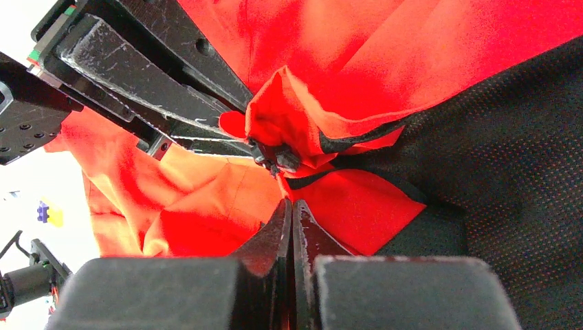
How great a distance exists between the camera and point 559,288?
162mm

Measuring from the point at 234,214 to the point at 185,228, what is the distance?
0.156 feet

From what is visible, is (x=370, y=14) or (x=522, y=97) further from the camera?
(x=370, y=14)

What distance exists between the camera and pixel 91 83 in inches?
5.32

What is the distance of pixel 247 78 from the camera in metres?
0.25

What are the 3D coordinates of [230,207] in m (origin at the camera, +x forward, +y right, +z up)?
(0.278, -0.060, -0.037)

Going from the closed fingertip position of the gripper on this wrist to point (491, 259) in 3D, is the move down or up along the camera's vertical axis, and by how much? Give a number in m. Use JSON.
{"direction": "down", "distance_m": 0.037}

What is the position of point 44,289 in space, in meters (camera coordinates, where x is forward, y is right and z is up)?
(0.541, -0.460, -0.223)

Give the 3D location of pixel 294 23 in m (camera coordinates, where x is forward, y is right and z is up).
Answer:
(0.221, 0.000, 0.108)

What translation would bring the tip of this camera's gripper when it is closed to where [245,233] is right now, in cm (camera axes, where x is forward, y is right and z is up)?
(12.1, -4.4, -4.1)

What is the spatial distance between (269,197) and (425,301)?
23.6 centimetres

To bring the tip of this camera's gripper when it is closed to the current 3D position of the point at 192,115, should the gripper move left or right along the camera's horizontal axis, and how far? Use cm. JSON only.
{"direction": "left", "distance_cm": 5.0}

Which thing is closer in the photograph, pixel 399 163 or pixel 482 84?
pixel 482 84

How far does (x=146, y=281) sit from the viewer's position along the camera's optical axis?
32mm

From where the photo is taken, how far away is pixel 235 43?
0.824 feet

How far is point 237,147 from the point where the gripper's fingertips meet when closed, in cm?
6.3

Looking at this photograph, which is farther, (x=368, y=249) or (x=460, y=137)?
(x=460, y=137)

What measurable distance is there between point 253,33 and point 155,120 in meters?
0.12

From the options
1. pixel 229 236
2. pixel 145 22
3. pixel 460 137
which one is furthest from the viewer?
pixel 229 236

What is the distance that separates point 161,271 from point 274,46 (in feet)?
0.74

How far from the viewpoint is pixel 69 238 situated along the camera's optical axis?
19.99 inches

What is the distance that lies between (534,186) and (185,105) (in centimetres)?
19.3

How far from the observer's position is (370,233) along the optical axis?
0.14 metres

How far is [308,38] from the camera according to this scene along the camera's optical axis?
0.713ft

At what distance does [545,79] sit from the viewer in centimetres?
15.7

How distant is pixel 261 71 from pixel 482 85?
0.15m

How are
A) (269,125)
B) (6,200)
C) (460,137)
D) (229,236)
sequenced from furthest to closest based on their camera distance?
1. (6,200)
2. (229,236)
3. (460,137)
4. (269,125)
